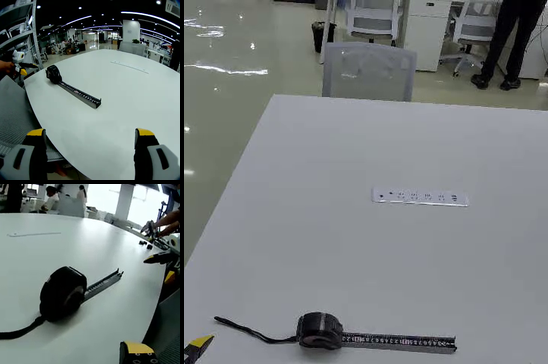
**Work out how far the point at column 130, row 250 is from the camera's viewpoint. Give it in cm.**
87.7

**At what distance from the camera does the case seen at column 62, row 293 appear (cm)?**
21.0

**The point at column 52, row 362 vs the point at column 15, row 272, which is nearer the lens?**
point at column 52, row 362

